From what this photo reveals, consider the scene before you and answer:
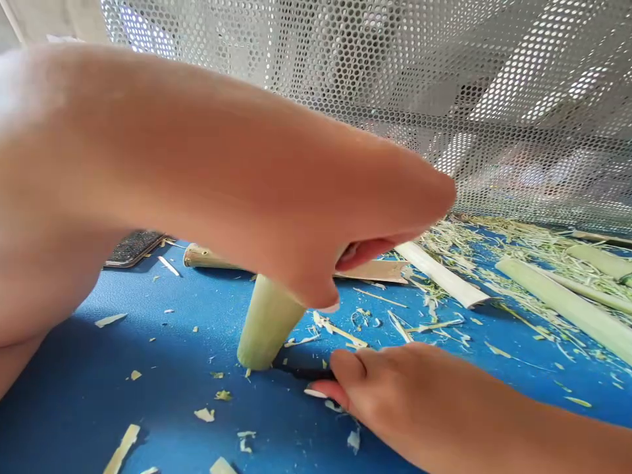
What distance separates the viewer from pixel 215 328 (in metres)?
0.180

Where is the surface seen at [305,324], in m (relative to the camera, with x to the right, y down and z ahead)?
(-0.011, 0.115, 0.207)

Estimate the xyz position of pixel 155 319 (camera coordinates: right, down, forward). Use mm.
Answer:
(-147, 101, 173)

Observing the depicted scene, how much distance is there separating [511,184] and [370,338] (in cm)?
69.5

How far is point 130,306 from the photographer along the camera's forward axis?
6.97 inches

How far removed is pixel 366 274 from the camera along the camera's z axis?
0.297 meters

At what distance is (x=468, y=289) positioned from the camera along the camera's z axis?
283 millimetres

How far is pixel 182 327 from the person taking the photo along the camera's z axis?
17.3cm

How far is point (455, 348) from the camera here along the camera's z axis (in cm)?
22.7

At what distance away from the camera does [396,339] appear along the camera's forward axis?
0.713 ft

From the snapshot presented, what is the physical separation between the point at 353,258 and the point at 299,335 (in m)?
0.143

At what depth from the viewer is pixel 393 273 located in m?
0.308

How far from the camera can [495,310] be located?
0.298 metres

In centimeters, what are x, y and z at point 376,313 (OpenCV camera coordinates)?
(6.4, 11.1, 24.2)

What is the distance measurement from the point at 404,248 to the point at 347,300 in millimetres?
173
